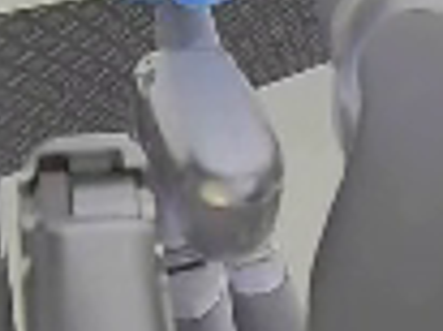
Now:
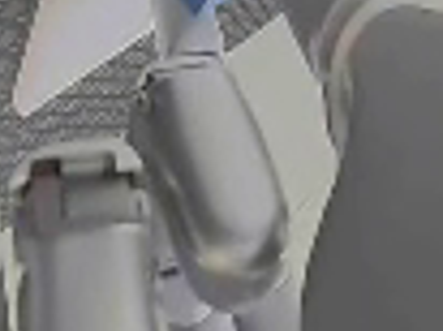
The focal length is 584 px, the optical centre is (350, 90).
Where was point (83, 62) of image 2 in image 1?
out of view
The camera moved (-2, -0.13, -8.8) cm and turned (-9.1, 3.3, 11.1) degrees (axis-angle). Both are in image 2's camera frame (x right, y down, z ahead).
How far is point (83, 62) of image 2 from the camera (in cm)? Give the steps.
Match in image 1: out of view, so can't triangulate
Depth by eye: about 18.5 cm
